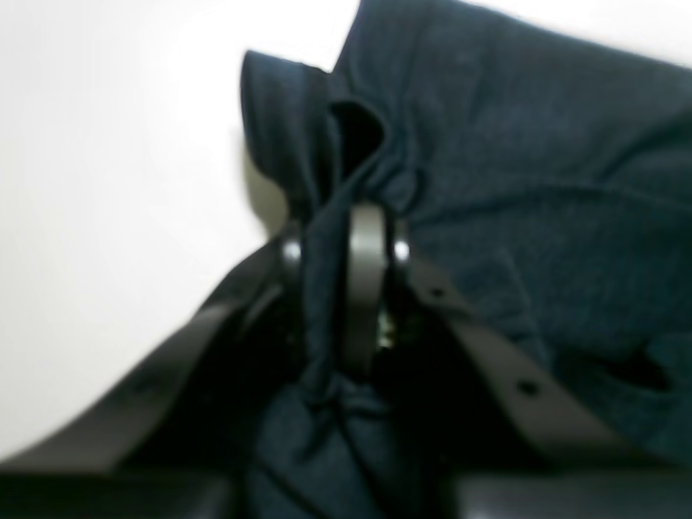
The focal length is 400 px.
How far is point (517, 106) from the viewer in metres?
0.13

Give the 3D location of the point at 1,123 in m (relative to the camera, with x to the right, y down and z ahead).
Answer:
(-0.121, -0.048, 0.137)

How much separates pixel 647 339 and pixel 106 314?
0.564 ft

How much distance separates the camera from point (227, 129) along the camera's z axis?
13.4 cm

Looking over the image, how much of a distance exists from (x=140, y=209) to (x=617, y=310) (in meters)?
0.16

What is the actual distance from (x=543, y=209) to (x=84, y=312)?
15.2 centimetres

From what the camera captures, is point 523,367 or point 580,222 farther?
point 580,222

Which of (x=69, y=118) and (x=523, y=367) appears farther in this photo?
(x=69, y=118)

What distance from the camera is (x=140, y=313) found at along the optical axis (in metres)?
0.13

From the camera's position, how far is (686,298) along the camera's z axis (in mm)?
124

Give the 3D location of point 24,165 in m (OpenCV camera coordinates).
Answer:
(-0.111, -0.033, 0.135)

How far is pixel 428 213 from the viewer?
125 mm

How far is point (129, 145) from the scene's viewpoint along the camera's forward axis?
13.4cm

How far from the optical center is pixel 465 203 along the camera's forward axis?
127 millimetres

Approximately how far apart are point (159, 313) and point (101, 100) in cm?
7.7

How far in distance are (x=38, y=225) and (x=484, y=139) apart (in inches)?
5.95

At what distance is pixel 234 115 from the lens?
13.4 cm

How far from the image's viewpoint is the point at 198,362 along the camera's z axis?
0.07 m

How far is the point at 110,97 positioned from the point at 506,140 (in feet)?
0.44

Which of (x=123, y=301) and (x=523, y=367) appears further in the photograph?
(x=123, y=301)

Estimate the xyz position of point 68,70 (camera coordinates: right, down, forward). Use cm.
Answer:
(-9.7, -6.6, 13.7)
